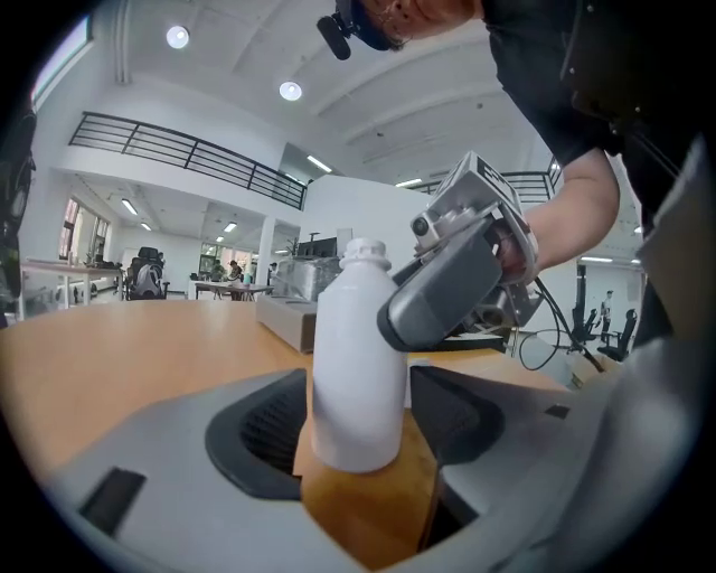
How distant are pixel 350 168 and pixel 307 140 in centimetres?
259.7

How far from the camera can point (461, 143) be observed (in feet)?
18.236

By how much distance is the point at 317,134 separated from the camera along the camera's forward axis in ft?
18.932

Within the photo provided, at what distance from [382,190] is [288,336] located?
4272 mm

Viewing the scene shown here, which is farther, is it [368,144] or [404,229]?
[368,144]

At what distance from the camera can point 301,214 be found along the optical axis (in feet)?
19.290

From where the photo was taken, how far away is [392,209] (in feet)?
12.046

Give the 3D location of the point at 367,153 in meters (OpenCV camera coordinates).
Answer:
(0.512, -6.518, 7.361)

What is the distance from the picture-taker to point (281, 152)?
5.133 meters

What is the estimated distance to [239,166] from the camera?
4125 millimetres

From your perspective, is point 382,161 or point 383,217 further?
point 382,161

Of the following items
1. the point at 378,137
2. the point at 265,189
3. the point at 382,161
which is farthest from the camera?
the point at 382,161

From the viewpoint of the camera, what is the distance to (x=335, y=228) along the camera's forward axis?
4.773 metres

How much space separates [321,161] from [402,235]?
585.8 centimetres

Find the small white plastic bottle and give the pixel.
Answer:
(356, 359)

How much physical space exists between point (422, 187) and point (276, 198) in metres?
5.234

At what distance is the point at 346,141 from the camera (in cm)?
665.8

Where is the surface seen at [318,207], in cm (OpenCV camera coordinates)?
(-131.4, -249.9, 531.7)
